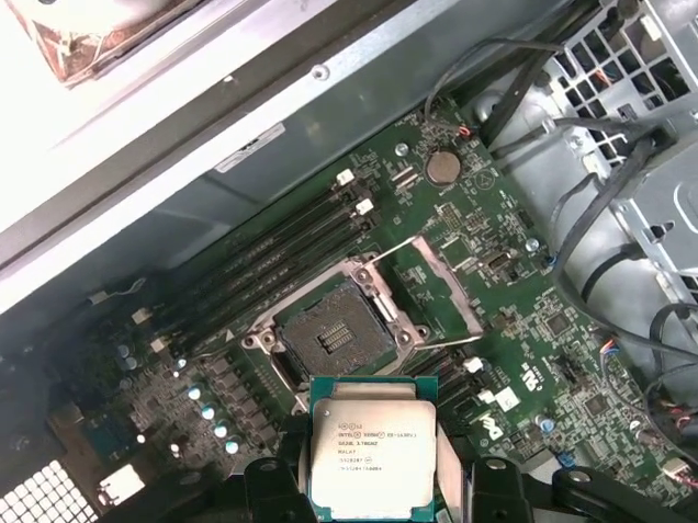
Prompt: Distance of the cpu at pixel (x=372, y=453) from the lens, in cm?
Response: 14.5 centimetres.

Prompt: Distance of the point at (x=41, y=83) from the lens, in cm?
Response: 29.4 centimetres.

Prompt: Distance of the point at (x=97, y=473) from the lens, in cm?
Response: 25.7 centimetres.

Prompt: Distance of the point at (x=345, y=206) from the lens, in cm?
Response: 27.0 centimetres.

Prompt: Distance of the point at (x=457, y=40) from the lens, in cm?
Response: 19.6 centimetres.

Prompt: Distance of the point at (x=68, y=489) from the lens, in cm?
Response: 23.6 centimetres.

